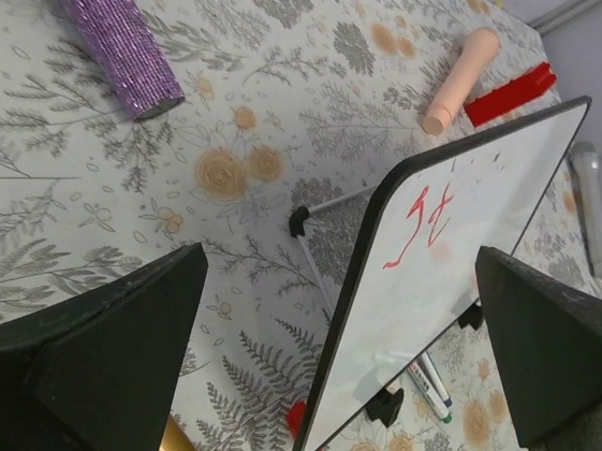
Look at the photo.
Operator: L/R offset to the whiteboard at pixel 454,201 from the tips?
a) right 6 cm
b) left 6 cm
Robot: a) right 6 cm
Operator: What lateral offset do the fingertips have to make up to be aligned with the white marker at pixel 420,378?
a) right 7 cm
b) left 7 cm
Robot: a) right 7 cm
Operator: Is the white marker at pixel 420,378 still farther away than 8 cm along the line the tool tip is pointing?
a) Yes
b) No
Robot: b) No
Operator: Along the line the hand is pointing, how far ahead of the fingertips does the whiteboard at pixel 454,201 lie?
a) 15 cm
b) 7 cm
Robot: b) 7 cm
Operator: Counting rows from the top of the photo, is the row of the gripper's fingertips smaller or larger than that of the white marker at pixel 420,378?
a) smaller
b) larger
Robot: a) smaller
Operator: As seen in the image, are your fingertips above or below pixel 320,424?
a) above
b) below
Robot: a) above
